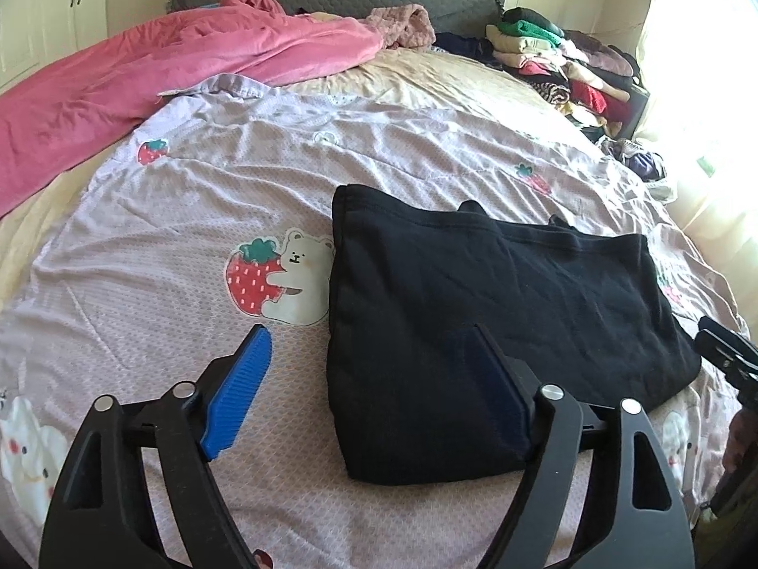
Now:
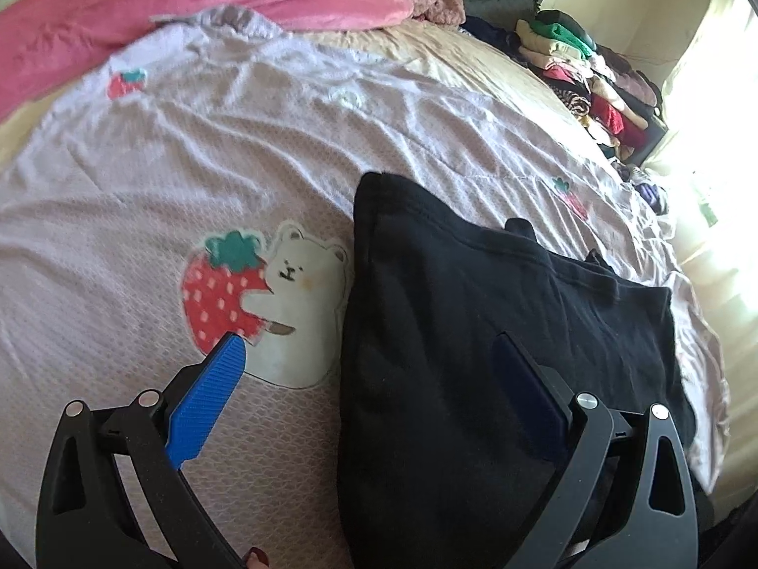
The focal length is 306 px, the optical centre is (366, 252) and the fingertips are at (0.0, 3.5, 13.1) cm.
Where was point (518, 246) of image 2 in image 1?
[463, 219]
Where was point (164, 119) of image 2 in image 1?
[193, 174]
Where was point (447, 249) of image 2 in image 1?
[400, 227]
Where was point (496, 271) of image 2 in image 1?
[444, 238]
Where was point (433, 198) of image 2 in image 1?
[388, 196]
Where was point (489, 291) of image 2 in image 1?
[439, 251]
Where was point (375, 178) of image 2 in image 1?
[342, 189]
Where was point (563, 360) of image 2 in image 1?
[511, 297]
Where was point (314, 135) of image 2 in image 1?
[305, 170]
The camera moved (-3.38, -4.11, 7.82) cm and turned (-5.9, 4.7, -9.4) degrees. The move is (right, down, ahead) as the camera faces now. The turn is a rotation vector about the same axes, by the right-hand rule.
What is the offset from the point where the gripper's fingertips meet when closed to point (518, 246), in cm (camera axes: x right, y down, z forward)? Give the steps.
Same point in image 1: (463, 219)
Lens distortion: too large to triangulate
Estimated depth ≈ 19.8 cm
Right of the camera ≈ 10.8 cm
Down from the camera ≈ -0.5 cm
From the fingertips = (right, down, depth) - fingertips = (10.8, -0.5, 19.8) - (0.0, 3.5, 13.1) = (10.8, -4.0, 6.7) cm
Between the fingers? no
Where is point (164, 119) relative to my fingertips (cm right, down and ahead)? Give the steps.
Same point in image 1: (193, 174)
Lens distortion: too large to triangulate
Estimated depth ≈ 20.1 cm
Right of the camera ≈ -17.2 cm
Down from the camera ≈ -11.4 cm
From the fingertips = (right, down, depth) - fingertips = (-17.2, -11.4, 20.1) - (0.0, 3.5, 13.1) = (-17.2, -14.9, 7.0) cm
Between the fingers? no
